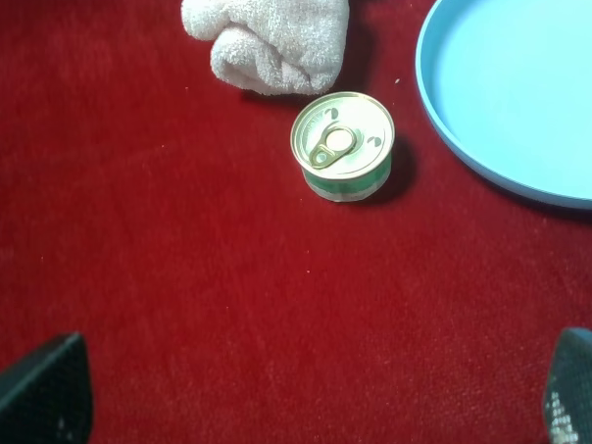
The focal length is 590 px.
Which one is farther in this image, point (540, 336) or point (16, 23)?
point (16, 23)

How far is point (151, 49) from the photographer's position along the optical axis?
504mm

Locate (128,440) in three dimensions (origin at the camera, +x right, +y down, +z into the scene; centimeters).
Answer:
(-10.0, 13.1, 36.0)

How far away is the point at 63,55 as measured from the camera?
0.520 metres

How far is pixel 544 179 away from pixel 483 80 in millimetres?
85

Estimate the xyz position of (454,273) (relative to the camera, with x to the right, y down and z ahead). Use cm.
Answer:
(9.9, 3.2, 37.3)

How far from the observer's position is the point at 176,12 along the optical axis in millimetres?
519

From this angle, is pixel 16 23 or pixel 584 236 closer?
pixel 584 236

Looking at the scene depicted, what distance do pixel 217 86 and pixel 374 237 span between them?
0.182 metres

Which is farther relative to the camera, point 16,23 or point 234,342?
point 16,23

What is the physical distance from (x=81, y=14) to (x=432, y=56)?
31.9 cm

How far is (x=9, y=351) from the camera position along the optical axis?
405mm

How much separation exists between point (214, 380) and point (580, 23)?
1.156ft

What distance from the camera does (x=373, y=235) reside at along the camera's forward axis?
0.396 metres

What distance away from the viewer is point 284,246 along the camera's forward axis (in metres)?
0.403

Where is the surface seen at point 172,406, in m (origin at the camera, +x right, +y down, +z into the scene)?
(-0.075, 0.112, 0.365)

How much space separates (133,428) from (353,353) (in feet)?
0.459

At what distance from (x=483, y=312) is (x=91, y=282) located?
0.261 meters

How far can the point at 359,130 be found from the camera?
384 millimetres

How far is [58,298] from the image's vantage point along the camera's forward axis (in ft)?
1.368

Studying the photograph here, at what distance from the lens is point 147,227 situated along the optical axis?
42.9cm
